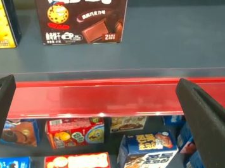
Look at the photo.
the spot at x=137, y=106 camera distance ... 21.4 cm
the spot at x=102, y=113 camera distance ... 20.7 cm
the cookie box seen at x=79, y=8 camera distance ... 20.4 cm
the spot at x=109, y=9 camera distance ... 21.0 cm
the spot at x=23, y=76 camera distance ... 20.1 cm
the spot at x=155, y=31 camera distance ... 26.8 cm
